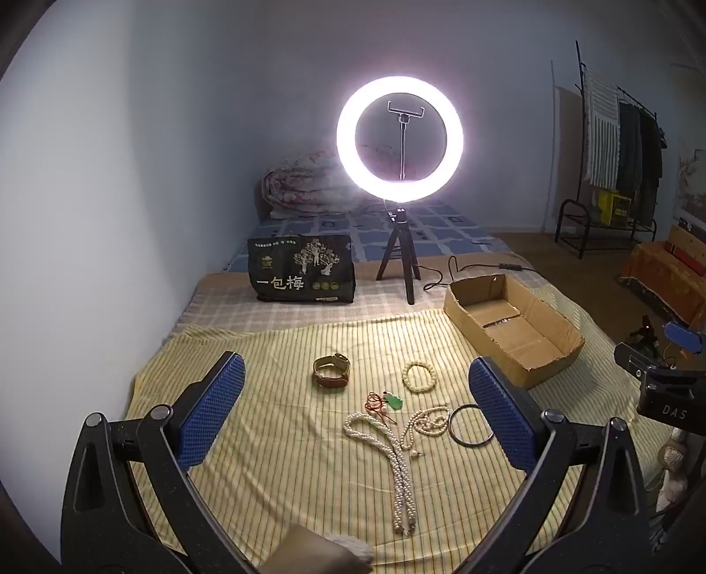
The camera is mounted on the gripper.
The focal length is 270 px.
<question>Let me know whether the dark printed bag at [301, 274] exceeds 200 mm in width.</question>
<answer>No.</answer>
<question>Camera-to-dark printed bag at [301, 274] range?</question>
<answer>Around 582 mm.</answer>
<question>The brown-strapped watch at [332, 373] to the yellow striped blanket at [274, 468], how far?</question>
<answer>Around 184 mm.</answer>
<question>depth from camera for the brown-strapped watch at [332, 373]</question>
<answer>Around 419 mm.</answer>
